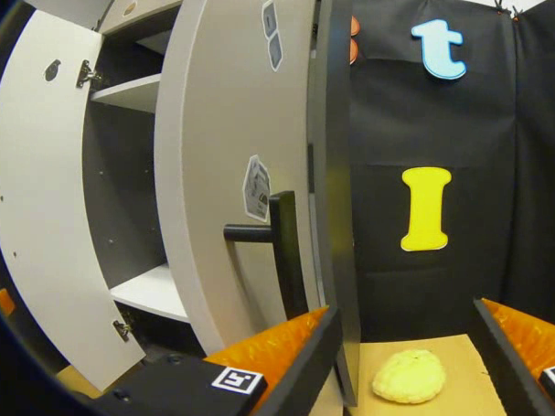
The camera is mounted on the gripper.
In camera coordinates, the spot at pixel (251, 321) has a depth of 6.6 inches.
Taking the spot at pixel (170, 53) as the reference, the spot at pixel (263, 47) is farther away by 2.9 inches.
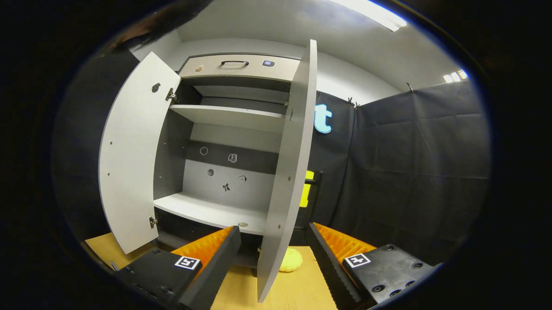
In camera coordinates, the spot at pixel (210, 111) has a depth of 19.2 inches.
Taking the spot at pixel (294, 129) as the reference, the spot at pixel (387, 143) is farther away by 20.2 inches.
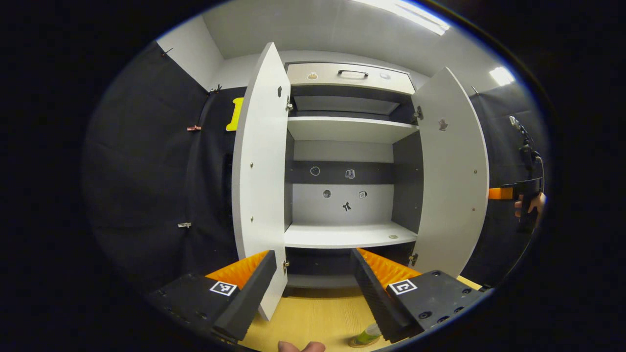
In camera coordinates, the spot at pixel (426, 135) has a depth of 16.1 inches.
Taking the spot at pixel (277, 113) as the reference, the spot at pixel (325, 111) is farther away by 14.1 inches.
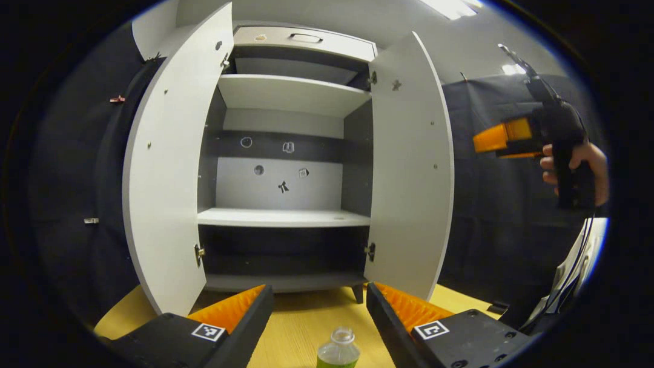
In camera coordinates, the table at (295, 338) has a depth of 14.0 inches.
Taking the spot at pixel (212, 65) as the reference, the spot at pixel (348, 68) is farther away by 11.6 inches.
